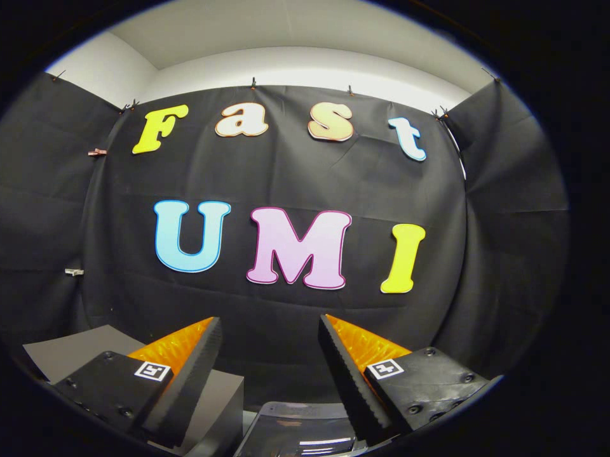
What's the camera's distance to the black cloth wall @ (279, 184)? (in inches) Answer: 21.2 in
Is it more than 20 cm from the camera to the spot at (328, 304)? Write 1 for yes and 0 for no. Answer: 1
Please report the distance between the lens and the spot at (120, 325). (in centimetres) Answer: 46.1 cm
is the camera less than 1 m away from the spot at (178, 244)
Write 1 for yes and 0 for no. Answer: 1
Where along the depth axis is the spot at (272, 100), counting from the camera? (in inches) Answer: 22.5 in
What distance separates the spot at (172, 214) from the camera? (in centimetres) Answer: 52.4 cm
